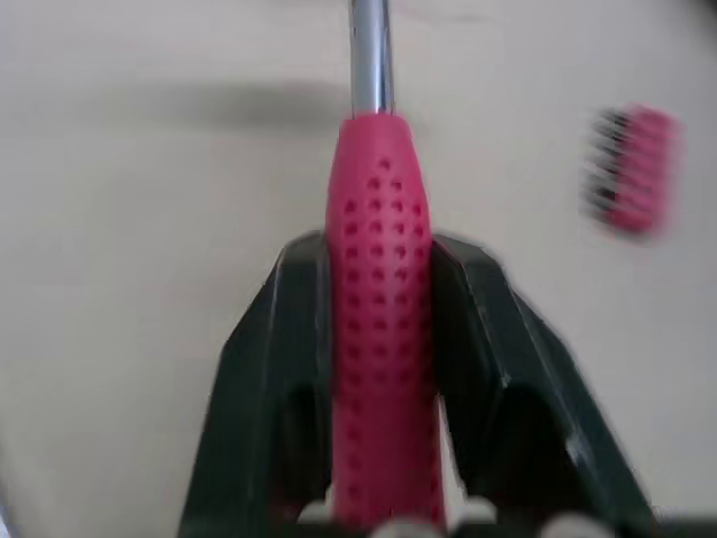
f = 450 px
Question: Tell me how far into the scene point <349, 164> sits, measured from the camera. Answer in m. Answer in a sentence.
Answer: The camera is separated from point <349, 164> by 0.086 meters.

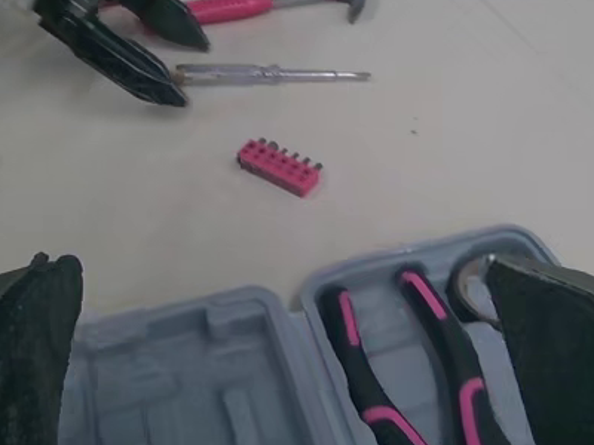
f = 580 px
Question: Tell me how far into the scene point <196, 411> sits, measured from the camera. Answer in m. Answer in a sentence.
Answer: The camera is separated from point <196, 411> by 0.233 meters.

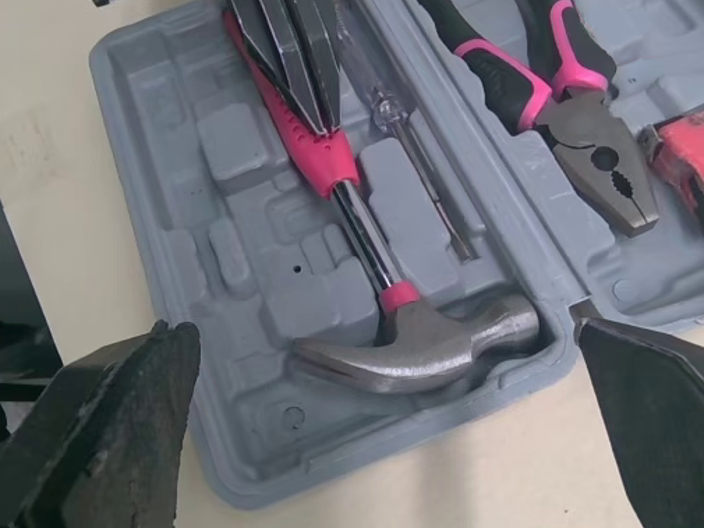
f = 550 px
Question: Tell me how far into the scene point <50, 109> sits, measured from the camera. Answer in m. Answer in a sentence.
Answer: The camera is separated from point <50, 109> by 0.257 meters.

